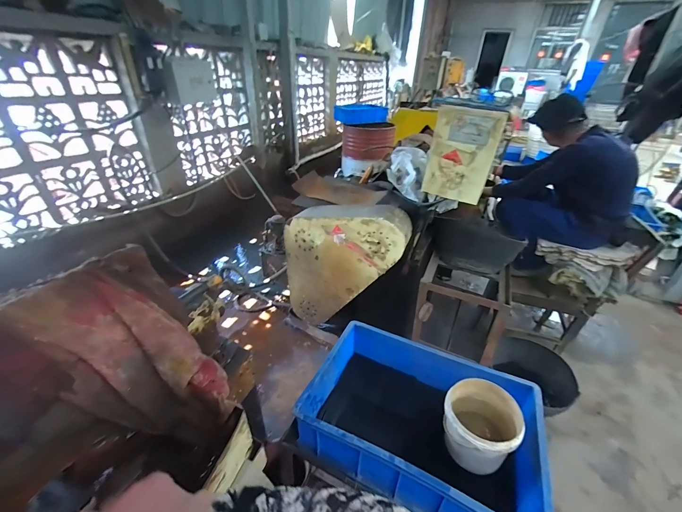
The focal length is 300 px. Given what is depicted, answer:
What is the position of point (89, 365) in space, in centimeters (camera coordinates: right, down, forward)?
(-41.8, 18.2, 49.2)

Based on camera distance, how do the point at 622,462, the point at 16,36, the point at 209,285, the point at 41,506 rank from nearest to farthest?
the point at 41,506 → the point at 209,285 → the point at 622,462 → the point at 16,36

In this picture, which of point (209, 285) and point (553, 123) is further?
point (553, 123)

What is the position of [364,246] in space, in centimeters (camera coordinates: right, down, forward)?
(10.4, -4.0, 129.5)

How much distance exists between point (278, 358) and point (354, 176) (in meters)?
1.275

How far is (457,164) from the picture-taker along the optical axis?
102.6 cm

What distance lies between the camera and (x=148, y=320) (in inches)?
23.25

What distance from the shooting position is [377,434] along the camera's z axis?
2.861ft

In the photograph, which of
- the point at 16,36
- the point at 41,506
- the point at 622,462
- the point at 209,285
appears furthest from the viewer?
the point at 16,36

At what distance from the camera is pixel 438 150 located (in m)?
1.030

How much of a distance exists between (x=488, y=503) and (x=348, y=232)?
0.958 m

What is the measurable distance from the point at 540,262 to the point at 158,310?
5.650ft

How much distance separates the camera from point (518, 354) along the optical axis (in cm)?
164.9

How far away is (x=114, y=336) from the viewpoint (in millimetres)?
559

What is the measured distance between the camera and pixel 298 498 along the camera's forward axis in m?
0.299

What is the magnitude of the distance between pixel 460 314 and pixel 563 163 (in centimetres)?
91.6

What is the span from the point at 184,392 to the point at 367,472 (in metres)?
0.428

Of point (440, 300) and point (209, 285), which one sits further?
point (440, 300)

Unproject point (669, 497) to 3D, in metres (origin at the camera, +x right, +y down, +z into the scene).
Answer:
(1.372, 1.007, 1.236)

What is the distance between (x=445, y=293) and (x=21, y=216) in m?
2.553

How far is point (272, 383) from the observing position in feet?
5.318

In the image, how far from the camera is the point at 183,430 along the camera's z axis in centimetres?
70.2

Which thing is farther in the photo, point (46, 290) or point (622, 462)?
point (622, 462)
